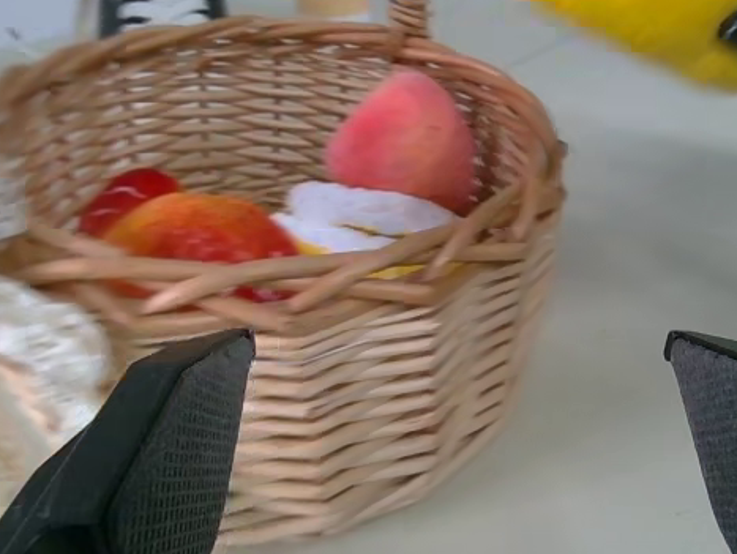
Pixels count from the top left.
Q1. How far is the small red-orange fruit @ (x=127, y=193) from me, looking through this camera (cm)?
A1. 25.8 cm

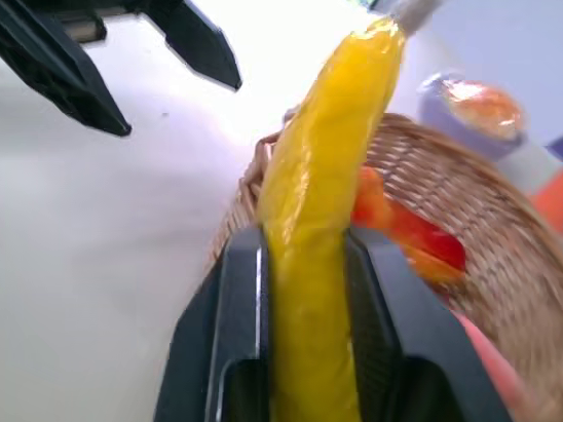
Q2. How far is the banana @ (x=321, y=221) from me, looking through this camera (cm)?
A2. 9.0 cm

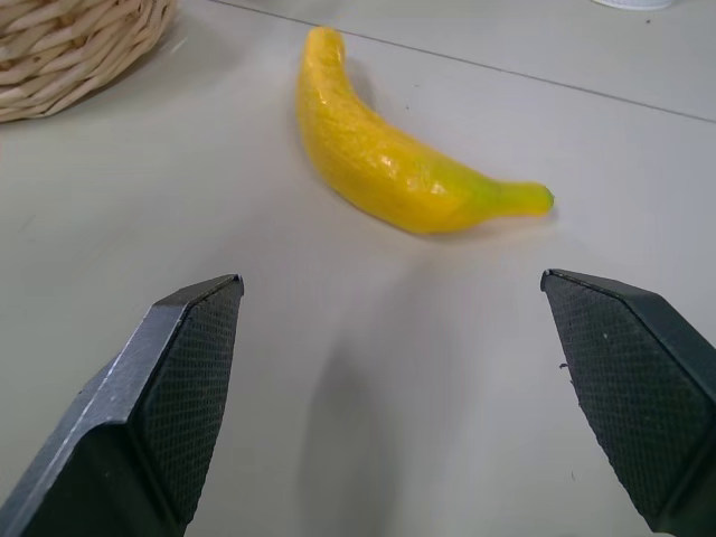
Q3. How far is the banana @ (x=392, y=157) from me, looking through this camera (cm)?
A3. 15.9 cm

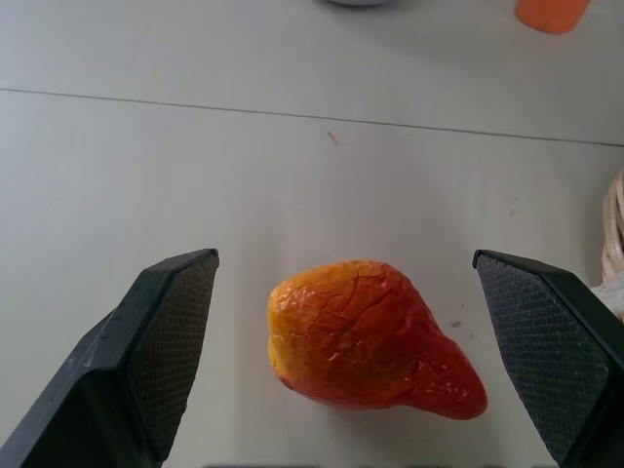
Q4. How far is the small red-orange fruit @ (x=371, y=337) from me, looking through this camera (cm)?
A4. 11.4 cm

